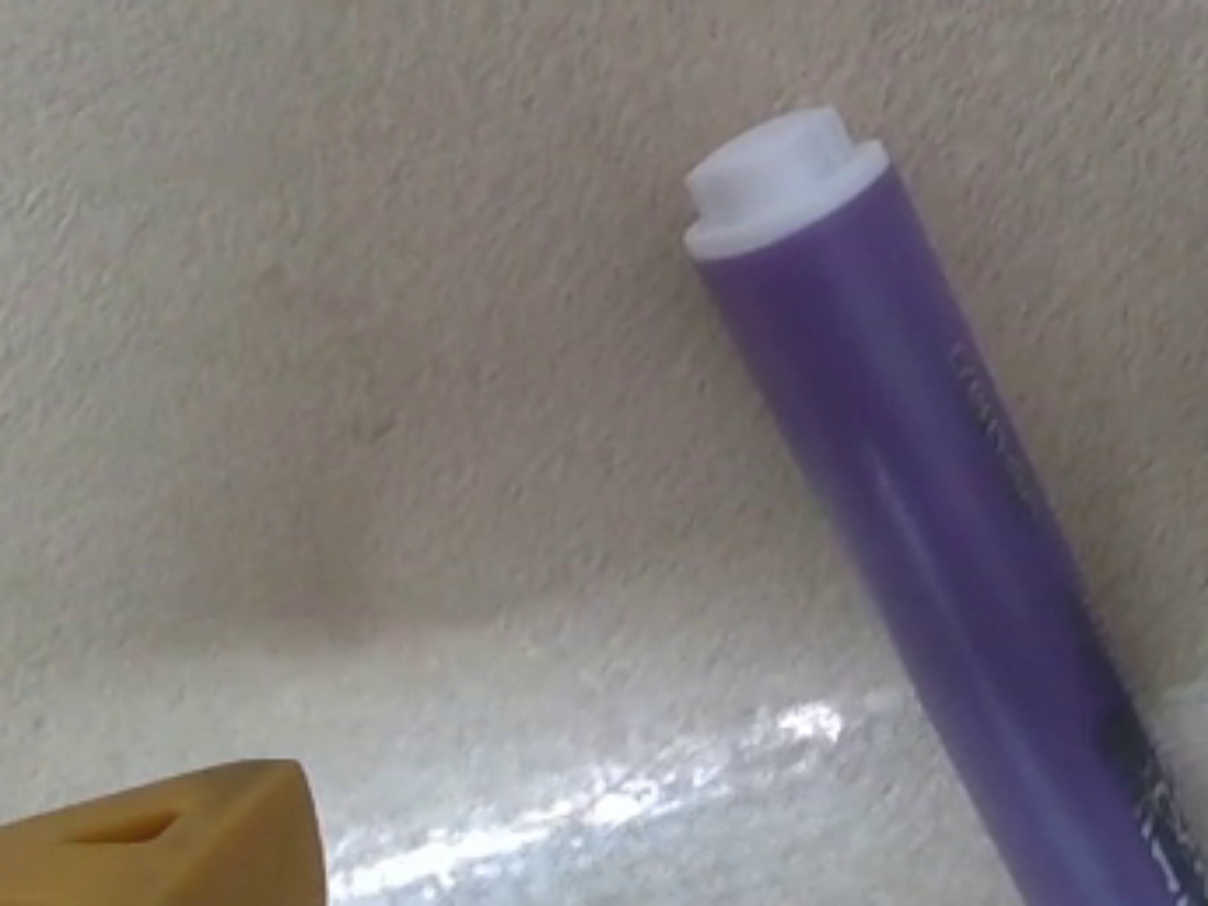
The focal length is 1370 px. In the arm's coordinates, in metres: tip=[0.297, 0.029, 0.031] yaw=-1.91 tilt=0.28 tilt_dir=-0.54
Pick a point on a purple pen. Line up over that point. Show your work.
Purple pen: pixel (954, 515)
Spot straight below the gripper: (784, 716)
Gap right in the picture ≈ 0.012 m
Gap up in the picture ≈ 0.021 m
Picture right, in the arm's axes = (cos(yaw), sin(yaw)) = (cos(-1.91), sin(-1.91)) = (-0.333, -0.943)
Picture up, in the arm's axes = (-sin(yaw), cos(yaw)) = (0.943, -0.333)
Move = gap right × picture right + gap up × picture up = 0.012 × (-0.333, -0.943) + 0.021 × (0.943, -0.333) = (0.016, -0.018) m
New position = tip + move = (0.297, 0.029) + (0.016, -0.018) = (0.313, 0.011) m
Distance to move = √(0.016² + (-0.018)²) = 0.024 m
Already lined up (within 0.02 m)? 0.024 ≥ 0.02, so no
